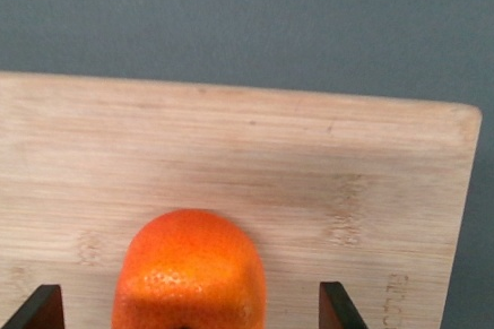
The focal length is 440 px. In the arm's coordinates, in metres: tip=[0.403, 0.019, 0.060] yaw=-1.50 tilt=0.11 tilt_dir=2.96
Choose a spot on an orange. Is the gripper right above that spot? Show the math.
Orange: at (190, 313)
Going straight down, the gripper lands at: (193, 311)
Offset right in the image ≈ -0.001 m
Offset up in the image ≈ -0.001 m
Image right, in the arm's axes = (cos(yaw), sin(yaw)) = (cos(-1.50), sin(-1.50)) = (0.071, -0.997)
Image up, in the arm's axes = (-sin(yaw), cos(yaw)) = (0.997, 0.071)
Move = offset right × image right + offset up × image up = -0.001 × (0.071, -0.997) + (-0.001) × (0.997, 0.071) = (-0.001, 0.001) m
Goal = tip + move = (0.403, 0.019) + (-0.001, 0.001) = (0.402, 0.020) m
Length of the move = √((-0.001)² + 0.001²) = 0.001 m
Lined up (within 0.02 m)? 0.001 < 0.02, so yes
